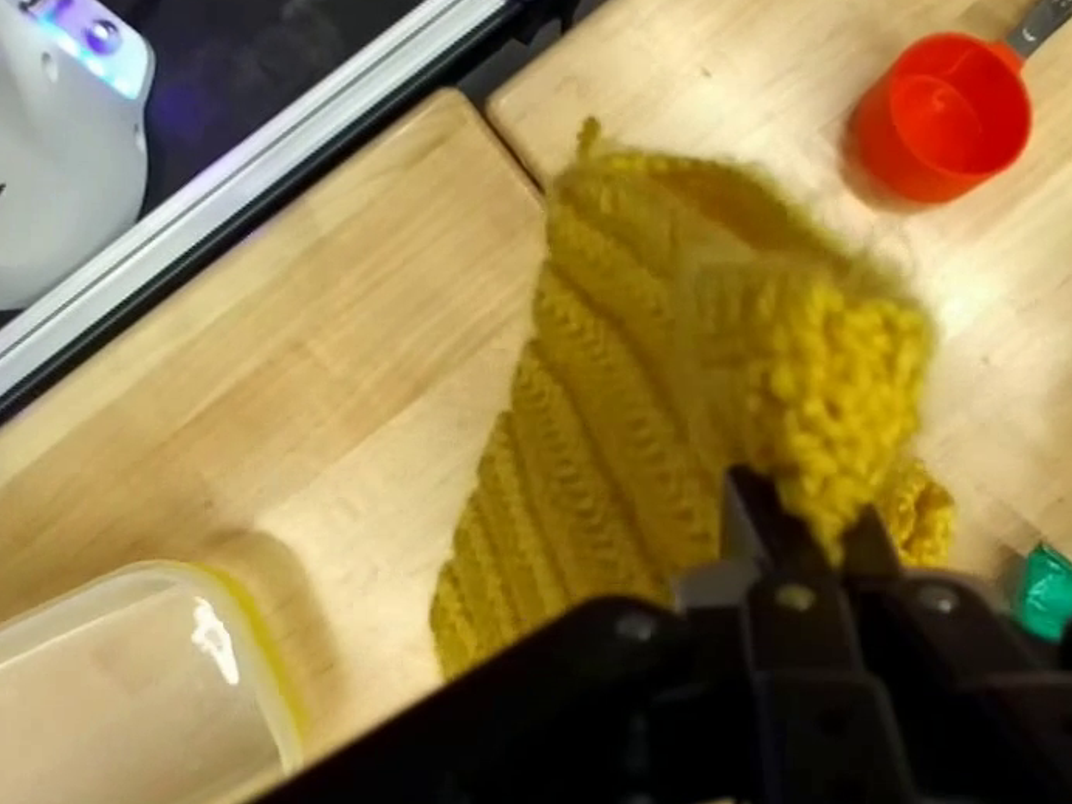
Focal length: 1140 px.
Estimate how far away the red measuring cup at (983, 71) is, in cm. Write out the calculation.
Real size ≈ 5.2 cm
Edges: (960, 32), (1026, 142)
Apparent size = √((1026 − 960)² + (142 − 32)²) = 128 px
Distance = focal length × real size / apparent size = 1140 × 5.2 / 128 = 46.3 cm
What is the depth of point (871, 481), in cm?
15.4
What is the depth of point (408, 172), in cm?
48.1
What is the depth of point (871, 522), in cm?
15.1
